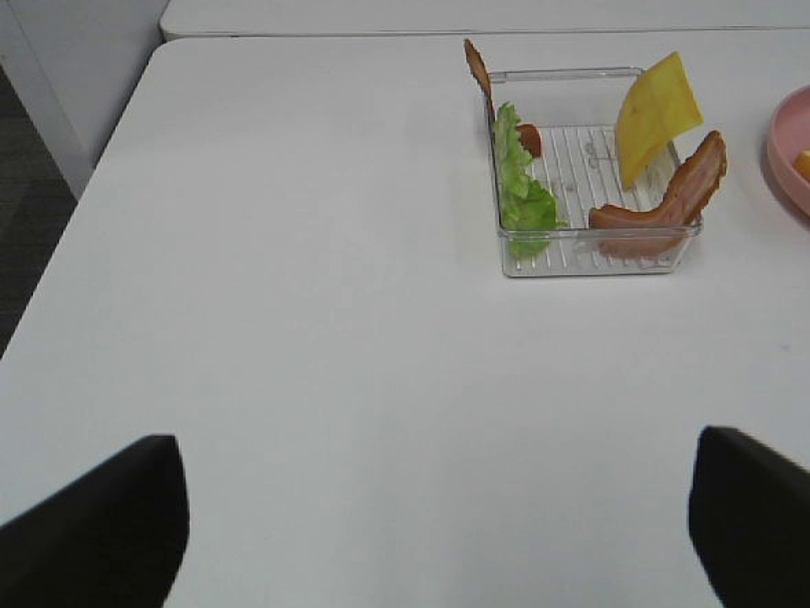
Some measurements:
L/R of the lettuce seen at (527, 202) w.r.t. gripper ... right
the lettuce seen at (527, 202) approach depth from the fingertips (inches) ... 14.5
